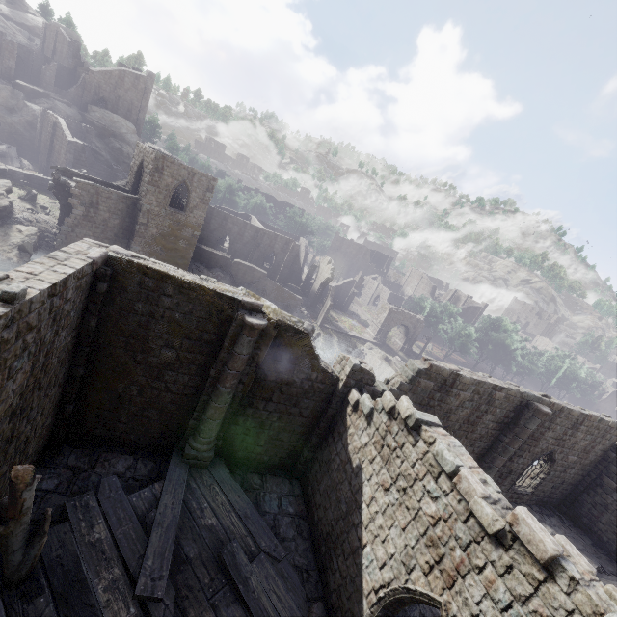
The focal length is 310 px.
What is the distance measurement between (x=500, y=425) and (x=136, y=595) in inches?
630

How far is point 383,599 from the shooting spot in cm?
751

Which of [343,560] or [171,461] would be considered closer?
[343,560]

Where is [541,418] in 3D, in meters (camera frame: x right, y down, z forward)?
(11.25, 5.33, 14.91)

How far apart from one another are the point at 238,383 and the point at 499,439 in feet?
45.3

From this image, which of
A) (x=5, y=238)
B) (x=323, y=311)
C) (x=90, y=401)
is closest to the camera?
(x=90, y=401)

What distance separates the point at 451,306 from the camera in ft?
211

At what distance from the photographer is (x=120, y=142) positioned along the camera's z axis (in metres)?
53.5

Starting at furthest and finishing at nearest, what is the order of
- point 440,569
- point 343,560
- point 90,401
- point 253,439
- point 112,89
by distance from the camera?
point 112,89 → point 253,439 → point 90,401 → point 343,560 → point 440,569

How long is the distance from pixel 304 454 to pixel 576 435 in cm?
1612

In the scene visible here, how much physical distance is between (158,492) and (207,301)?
6046mm

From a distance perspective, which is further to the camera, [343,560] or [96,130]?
[96,130]

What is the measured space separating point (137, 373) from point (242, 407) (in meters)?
3.73

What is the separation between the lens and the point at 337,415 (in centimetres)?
1203

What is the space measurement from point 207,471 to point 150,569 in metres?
3.53

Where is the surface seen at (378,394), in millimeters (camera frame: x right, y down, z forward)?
(2889, 3566, 12750)

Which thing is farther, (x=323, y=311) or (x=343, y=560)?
(x=323, y=311)

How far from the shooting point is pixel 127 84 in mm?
56656

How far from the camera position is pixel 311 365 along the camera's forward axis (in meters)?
11.5

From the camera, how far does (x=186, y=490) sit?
1000 cm

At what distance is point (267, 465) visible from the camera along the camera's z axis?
12734 mm

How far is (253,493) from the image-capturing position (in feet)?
38.0

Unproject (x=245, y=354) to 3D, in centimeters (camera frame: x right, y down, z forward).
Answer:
(-203, 147, 993)
